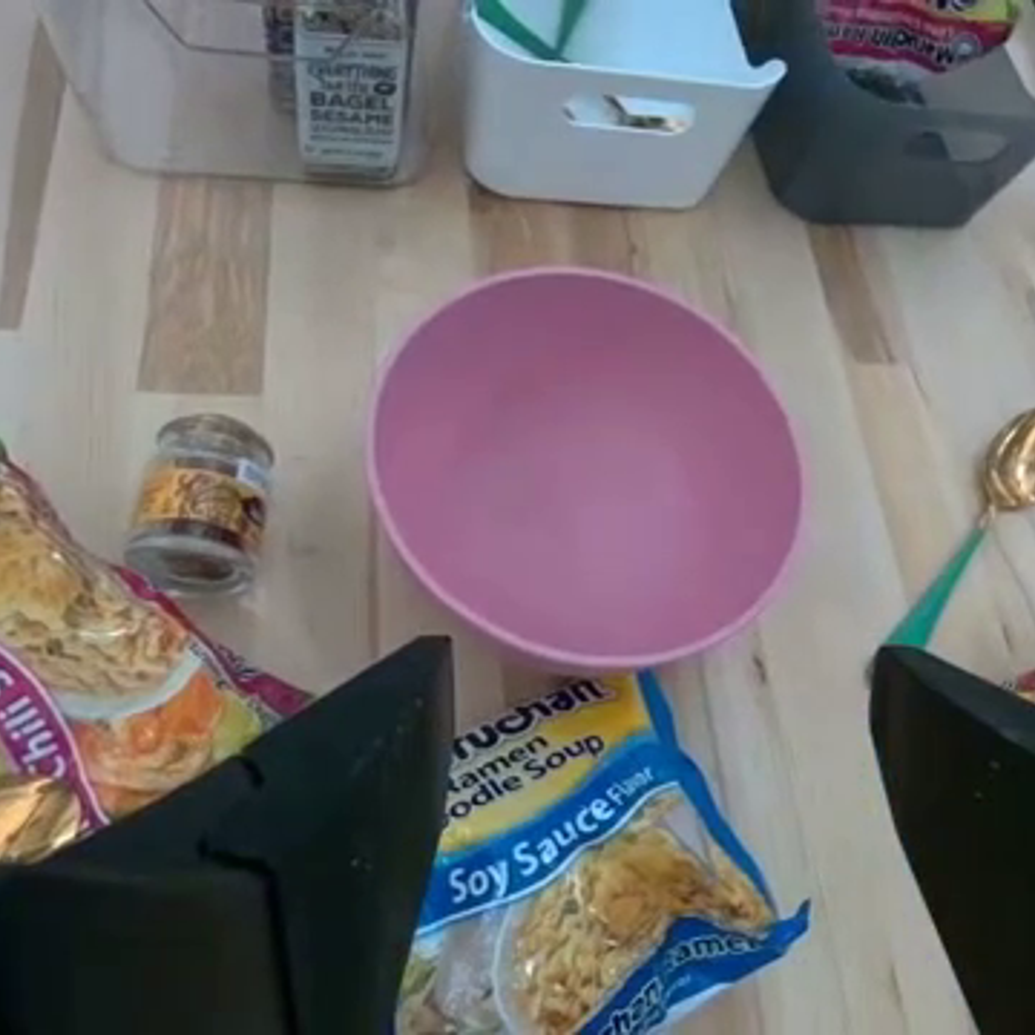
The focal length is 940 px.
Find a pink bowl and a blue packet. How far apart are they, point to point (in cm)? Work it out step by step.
Pink bowl: at (585, 449), depth: about 37.1 cm
Blue packet: at (602, 918), depth: about 26.9 cm
Gap across the image: about 14.3 cm
Depth gap = 37.1 - 26.9 = 10.2 cm
Straight-line distance = sqrt(gap across the image^2 + depth gap^2) = sqrt(14.3^2 + 10.2^2) = 17.6 cm
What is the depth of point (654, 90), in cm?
38.8
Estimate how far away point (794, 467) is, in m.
0.33
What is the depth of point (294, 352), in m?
0.38
